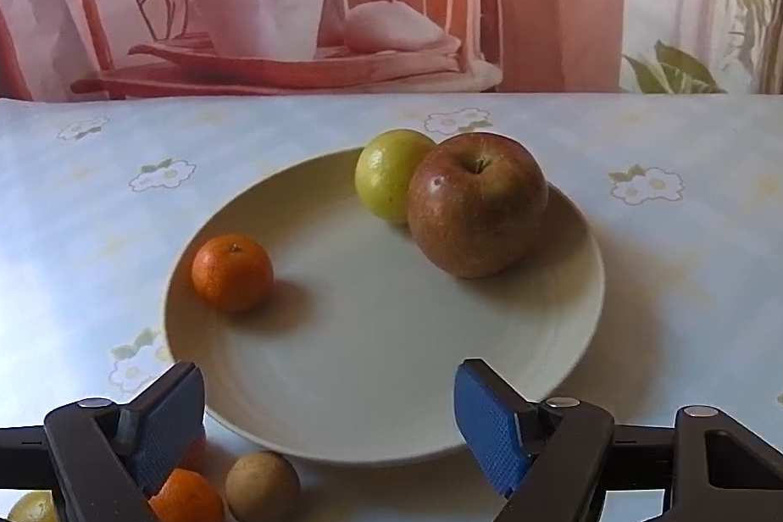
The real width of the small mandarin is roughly thirty-eight millimetres.
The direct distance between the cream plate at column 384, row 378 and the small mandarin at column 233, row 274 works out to eighty-three millimetres.
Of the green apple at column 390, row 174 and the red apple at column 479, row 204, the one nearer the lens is the red apple.
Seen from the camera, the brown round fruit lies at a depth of two hundred four millimetres.
